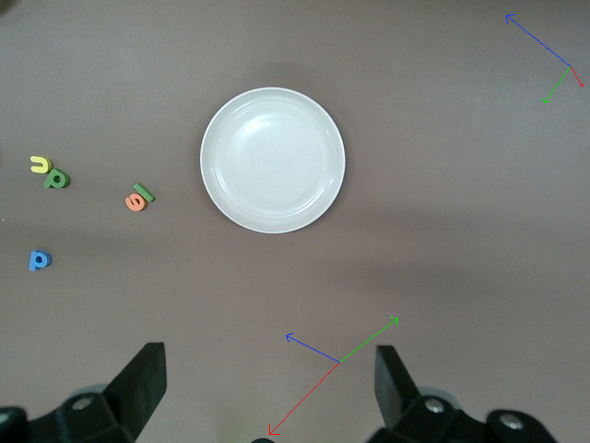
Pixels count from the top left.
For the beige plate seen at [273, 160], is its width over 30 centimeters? no
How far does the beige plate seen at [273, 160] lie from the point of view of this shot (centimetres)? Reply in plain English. In camera coordinates, the beige plate seen at [273, 160] has a depth of 50.8 centimeters.
